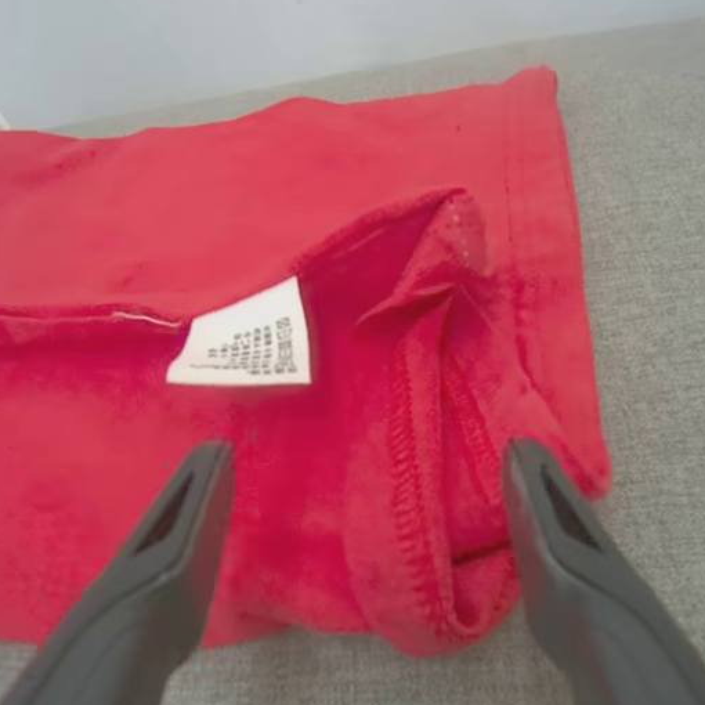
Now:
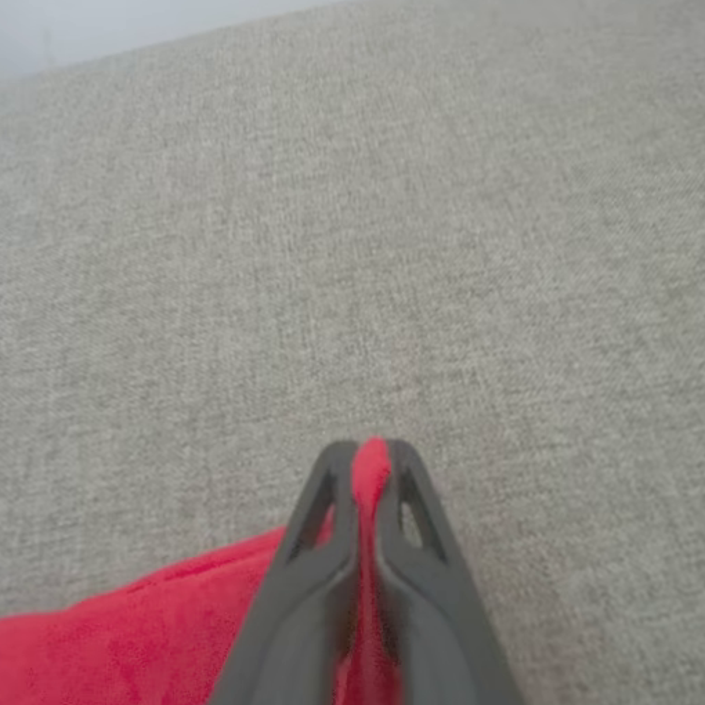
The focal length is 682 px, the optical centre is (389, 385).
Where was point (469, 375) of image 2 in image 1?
[661, 203]
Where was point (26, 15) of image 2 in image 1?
[301, 48]
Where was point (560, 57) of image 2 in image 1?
out of view
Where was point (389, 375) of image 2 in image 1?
[609, 202]
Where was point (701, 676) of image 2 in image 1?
out of view
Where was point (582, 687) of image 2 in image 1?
out of view
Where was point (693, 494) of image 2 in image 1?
out of view
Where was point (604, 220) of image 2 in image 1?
out of view
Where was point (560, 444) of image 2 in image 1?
out of view
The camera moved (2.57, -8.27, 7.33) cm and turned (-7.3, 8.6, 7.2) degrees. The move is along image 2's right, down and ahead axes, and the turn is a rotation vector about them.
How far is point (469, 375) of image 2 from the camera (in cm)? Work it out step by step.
Match in image 1: (661, 203)
Lens distortion: small
Without the rotation = (661, 203) rotated by (7.3, -8.6, -7.2) degrees = (528, 90)
Parallax in y = 90 − 375 = -285 px
Pixels from centre = 90 − 385 = -295 px
Depth = (focal length × move down − pixels from centre × move ahead) / parallax = (682 × (-8.27) − (-295) × 7.33) / (-285) = (-5640.14 − (-2162.35)) / (-285) = -3477.79 / (-285) = 12.2 cm
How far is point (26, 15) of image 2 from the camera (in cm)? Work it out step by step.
Match in image 1: (301, 48)
Lens distortion: too large to triangulate
Depth ≈ 33.5 cm
